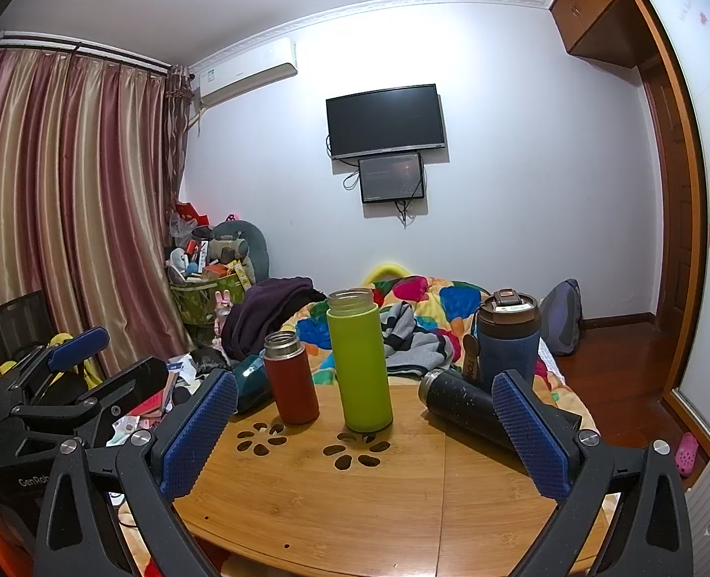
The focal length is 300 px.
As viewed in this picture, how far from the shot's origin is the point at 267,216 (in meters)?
2.131

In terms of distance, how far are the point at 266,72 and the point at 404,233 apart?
157.7 centimetres

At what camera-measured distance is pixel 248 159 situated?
80.77 inches

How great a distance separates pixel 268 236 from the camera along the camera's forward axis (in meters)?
2.169

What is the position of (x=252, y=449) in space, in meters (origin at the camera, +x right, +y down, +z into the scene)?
(-0.137, 0.212, 0.344)

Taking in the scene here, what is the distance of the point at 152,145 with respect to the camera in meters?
1.764

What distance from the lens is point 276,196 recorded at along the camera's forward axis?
6.804 ft

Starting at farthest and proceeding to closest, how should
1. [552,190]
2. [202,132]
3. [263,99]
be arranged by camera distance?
1. [202,132]
2. [263,99]
3. [552,190]

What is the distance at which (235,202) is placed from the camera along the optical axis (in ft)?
7.087

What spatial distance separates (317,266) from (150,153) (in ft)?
5.271

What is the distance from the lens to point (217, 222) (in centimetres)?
223.6

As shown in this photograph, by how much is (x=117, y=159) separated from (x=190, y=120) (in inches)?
34.94

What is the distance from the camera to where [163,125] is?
1.842 m

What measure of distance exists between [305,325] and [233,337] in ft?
0.858

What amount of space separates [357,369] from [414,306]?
0.696 meters

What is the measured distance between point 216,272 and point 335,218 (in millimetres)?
885

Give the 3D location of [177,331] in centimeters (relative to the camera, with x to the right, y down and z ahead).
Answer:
(-125.8, 30.1, 187.1)

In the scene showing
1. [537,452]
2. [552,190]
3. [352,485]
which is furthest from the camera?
[552,190]

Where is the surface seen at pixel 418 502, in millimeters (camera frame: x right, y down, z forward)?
(60, 208, 236)

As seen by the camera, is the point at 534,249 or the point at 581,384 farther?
the point at 534,249

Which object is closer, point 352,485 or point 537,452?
point 537,452

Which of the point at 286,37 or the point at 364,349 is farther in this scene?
the point at 286,37

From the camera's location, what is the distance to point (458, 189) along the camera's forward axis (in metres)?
1.772
